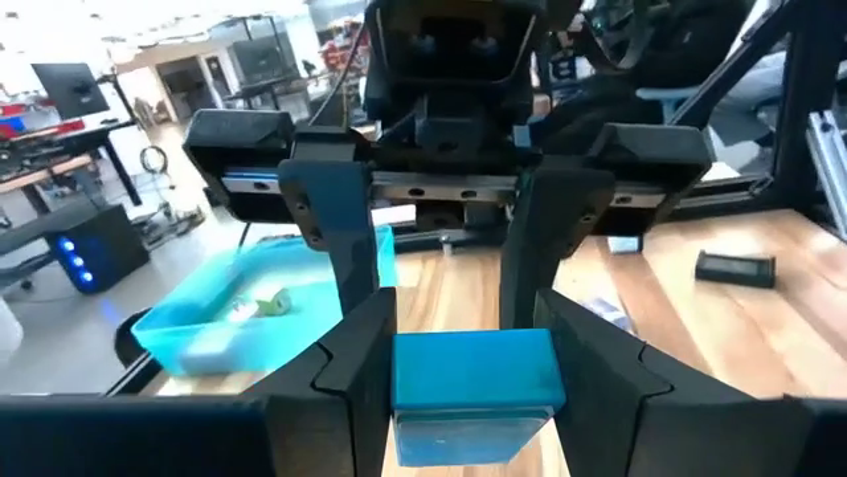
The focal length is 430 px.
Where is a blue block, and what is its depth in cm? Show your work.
Location: (478, 392)
Opposite edges: (392, 400), (564, 395)
Size in pixels = √((564 − 392)² + (400 − 395)²) = 172 px
True size ≈ 3.3 cm
Distance = focal length × true size ÷ size in pixels = 430 × 3.3 ÷ 172 = 8.2 cm
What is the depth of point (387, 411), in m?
0.091
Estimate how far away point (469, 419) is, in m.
0.086
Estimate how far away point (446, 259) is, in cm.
57.6
